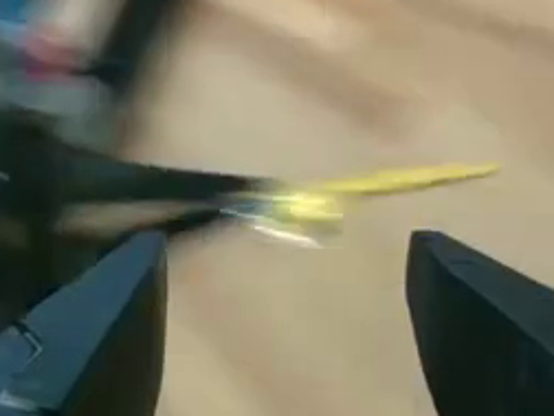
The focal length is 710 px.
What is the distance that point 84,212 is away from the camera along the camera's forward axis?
19.3cm

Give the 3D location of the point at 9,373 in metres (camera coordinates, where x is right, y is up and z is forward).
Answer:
(-0.024, -0.015, 0.064)

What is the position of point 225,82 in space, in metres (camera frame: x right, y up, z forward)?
(-0.033, 0.080, 0.450)

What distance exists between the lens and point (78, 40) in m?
0.571

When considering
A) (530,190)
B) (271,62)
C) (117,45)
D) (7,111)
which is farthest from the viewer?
(117,45)

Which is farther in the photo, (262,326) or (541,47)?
(262,326)

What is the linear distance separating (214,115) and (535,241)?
0.221 meters

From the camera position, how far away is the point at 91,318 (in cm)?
7.6

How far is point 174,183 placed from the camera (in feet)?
0.645

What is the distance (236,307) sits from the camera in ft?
1.334

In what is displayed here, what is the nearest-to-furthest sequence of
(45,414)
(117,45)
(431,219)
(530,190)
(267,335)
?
(45,414) < (530,190) < (431,219) < (267,335) < (117,45)

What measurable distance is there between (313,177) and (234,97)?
0.293 ft

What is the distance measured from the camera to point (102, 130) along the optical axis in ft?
1.688

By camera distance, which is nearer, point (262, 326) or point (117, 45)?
point (262, 326)

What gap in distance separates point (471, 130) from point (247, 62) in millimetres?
164

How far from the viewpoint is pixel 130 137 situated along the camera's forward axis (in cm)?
51.0

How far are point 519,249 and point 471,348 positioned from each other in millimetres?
225

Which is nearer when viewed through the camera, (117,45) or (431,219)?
(431,219)

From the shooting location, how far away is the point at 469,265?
9.5cm

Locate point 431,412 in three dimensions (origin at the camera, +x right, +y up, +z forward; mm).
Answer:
(65, -86, 315)

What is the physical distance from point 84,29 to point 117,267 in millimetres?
519

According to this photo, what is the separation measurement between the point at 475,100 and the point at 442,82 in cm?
2.1

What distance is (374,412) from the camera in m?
0.334
